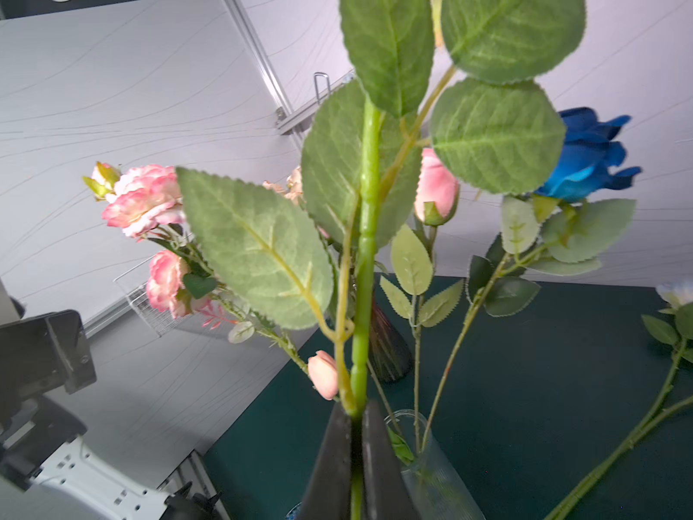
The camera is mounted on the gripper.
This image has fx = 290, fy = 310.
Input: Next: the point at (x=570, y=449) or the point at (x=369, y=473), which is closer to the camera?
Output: The point at (x=369, y=473).
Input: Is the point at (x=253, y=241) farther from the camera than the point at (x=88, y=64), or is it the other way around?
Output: The point at (x=88, y=64).
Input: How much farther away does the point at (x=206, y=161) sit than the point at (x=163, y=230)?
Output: 0.548 m.
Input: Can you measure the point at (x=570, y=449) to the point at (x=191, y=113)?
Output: 1.045 m.
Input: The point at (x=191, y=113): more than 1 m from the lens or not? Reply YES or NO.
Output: NO.
